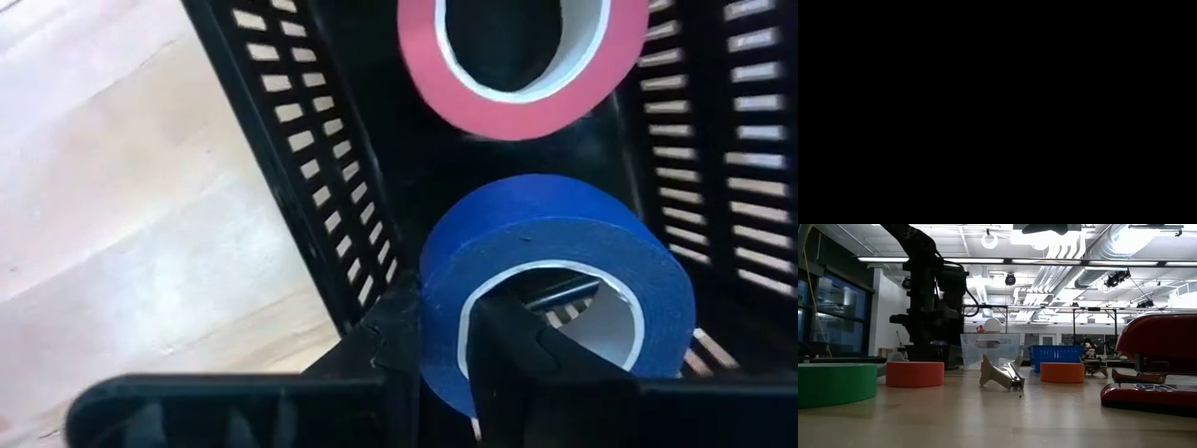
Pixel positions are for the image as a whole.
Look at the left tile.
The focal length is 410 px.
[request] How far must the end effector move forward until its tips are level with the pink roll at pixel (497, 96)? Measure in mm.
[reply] 14
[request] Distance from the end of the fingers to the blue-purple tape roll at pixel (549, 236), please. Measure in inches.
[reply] 1.5
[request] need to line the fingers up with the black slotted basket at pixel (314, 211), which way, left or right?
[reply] left
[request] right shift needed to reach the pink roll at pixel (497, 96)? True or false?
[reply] True.
